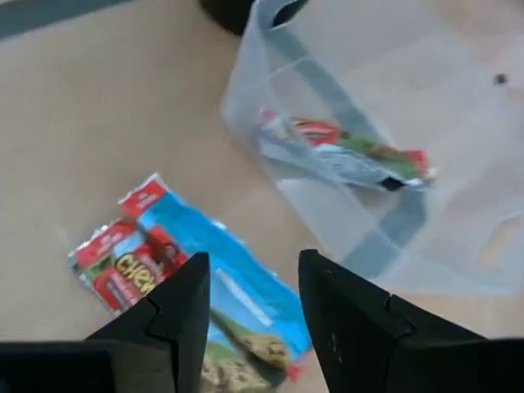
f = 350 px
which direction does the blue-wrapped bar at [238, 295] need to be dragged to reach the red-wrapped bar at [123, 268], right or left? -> left
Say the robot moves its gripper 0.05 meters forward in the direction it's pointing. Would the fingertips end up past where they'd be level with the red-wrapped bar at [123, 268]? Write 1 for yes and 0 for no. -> 0
